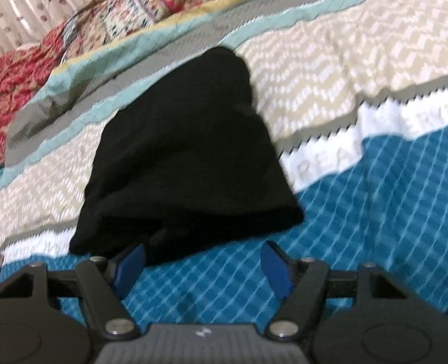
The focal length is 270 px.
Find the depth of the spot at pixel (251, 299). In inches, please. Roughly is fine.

Roughly 7 inches

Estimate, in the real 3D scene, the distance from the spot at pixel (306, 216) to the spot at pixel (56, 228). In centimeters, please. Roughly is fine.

Roughly 34 centimeters

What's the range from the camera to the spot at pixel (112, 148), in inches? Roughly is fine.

Roughly 11 inches

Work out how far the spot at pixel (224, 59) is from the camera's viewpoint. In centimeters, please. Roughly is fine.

Roughly 29 centimeters

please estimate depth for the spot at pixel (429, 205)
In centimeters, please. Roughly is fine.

Roughly 15 centimeters

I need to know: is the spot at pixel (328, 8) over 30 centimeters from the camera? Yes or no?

Yes

